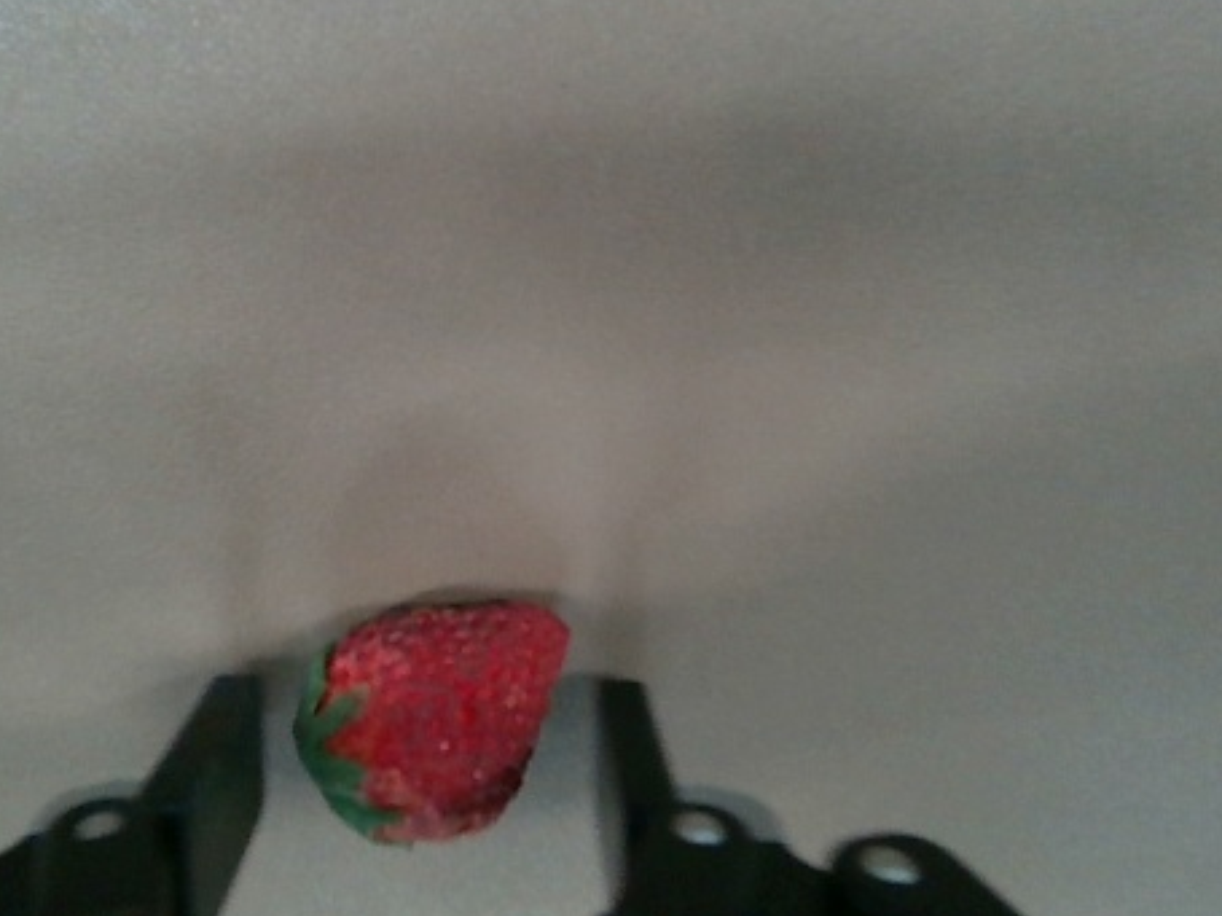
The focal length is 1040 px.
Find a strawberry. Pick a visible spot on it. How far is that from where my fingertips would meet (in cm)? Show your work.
Where the fingertips would meet: pixel (435, 734), depth ≈ 16.4 cm
Strawberry: pixel (433, 718), depth ≈ 13.8 cm
Forward = object depth - fingertip depth = 13.8 - 16.4 = -2.6 cm
Right of the fingertips ≈ 0.2 cm
Down from the fingertips ≈ -1.2 cm
Distance = sqrt(forward^2 + right^2 + down^2) = sqrt((-2.6)^2 + 0.2^2 + (-1.2)^2) = 2.9 cm
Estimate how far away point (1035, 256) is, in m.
0.138
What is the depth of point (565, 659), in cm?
14.8
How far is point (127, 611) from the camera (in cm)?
15.0
